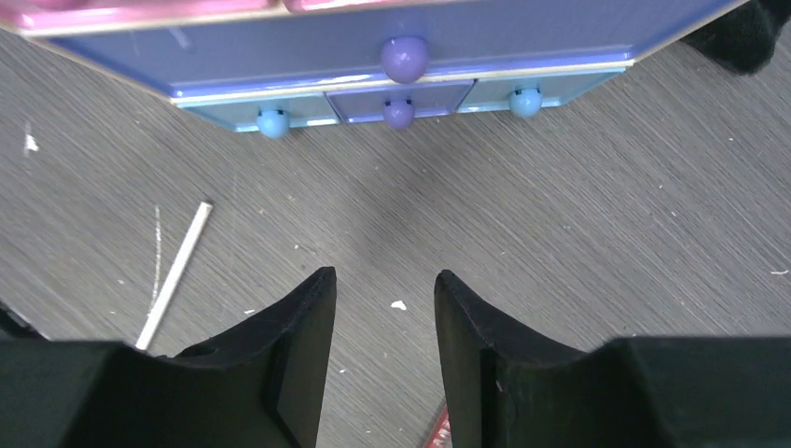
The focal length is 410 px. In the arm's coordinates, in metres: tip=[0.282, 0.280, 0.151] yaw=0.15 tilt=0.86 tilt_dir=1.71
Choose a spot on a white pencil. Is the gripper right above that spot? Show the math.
White pencil: pixel (201, 217)
Spot straight below the gripper: (384, 252)
Error right in the picture ≈ -0.126 m
Error up in the picture ≈ 0.026 m
Picture right, in the arm's axes = (cos(yaw), sin(yaw)) = (cos(0.15), sin(0.15)) = (0.989, 0.149)
Picture up, in the arm's axes = (-sin(yaw), cos(yaw)) = (-0.149, 0.989)
Move = error right × picture right + error up × picture up = -0.126 × (0.989, 0.149) + 0.026 × (-0.149, 0.989) = (-0.128, 0.007) m
Goal = tip + move = (0.282, 0.280) + (-0.128, 0.007) = (0.154, 0.287) m
Distance to move = √((-0.128)² + 0.007²) = 0.128 m
Lined up (within 0.02 m)? 0.128 ≥ 0.02, so no
